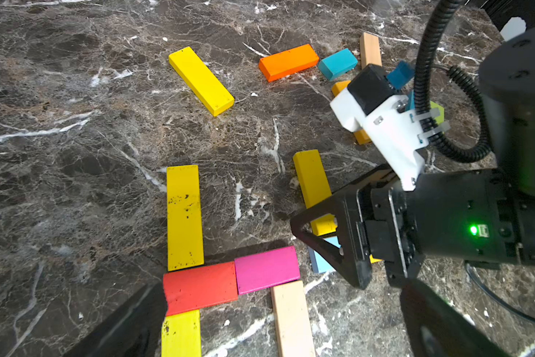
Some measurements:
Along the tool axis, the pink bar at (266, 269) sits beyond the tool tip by 0.094 m.
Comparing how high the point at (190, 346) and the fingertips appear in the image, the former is lower.
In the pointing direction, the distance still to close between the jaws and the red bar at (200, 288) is 0.074 m.
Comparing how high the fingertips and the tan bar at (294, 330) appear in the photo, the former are higher.
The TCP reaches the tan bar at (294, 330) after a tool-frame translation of 0.013 m right, 0.138 m down and 0.062 m forward.
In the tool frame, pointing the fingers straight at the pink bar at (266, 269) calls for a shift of 0.012 m left and 0.105 m down.
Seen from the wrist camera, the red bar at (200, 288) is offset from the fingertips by 0.067 m left.
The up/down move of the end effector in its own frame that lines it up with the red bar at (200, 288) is 0.102 m down.
